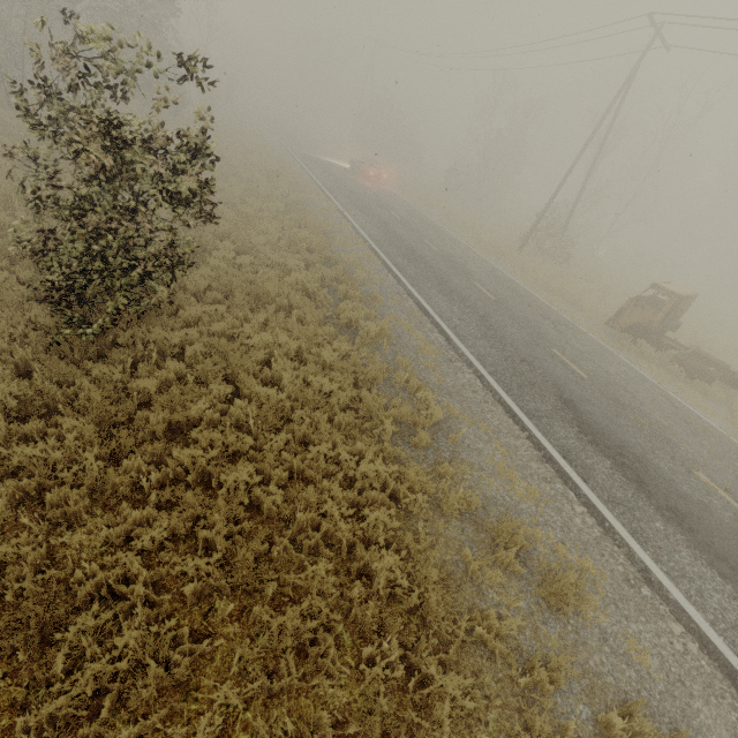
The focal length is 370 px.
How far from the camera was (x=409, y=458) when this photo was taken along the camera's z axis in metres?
6.88

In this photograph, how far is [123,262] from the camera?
5895 millimetres

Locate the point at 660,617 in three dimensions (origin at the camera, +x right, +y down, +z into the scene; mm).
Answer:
(4398, 3754, 5574)

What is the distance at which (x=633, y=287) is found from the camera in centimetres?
2478

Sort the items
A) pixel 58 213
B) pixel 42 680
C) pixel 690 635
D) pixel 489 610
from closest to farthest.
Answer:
pixel 42 680
pixel 489 610
pixel 690 635
pixel 58 213

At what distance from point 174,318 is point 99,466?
3930 mm

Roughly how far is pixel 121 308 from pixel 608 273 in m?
29.5

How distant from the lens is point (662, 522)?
6.96 meters

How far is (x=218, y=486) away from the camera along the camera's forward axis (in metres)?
5.57

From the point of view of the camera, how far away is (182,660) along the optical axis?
366 cm

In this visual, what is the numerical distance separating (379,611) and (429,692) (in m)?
0.96

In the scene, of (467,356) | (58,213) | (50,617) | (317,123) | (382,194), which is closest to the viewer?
(50,617)

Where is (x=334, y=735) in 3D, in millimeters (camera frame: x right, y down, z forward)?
(-344, 3707, 3736)

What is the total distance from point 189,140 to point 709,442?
1376 centimetres

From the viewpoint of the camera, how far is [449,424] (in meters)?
7.95

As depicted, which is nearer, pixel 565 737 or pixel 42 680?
pixel 42 680

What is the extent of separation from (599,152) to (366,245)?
16.0 metres

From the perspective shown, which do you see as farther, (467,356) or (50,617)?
(467,356)

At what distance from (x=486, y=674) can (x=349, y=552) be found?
2150mm

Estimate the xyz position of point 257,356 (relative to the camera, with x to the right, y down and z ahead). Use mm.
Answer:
(-2409, -262, 7988)
